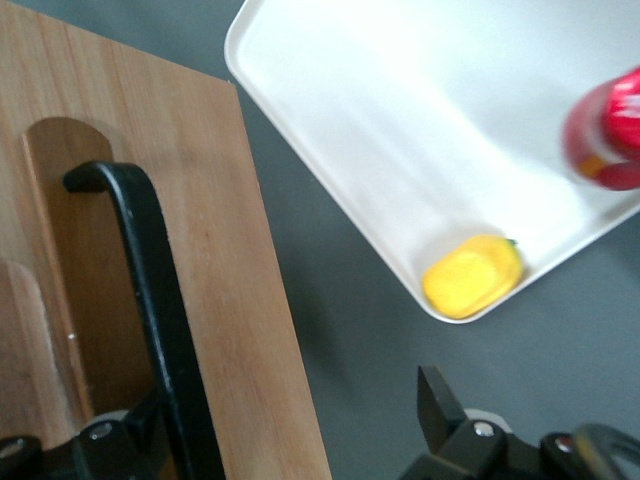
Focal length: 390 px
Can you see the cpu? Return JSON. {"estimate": false}
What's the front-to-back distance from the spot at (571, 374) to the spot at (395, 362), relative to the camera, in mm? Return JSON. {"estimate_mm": 75}
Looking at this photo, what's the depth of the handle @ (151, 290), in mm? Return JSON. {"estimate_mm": 112}
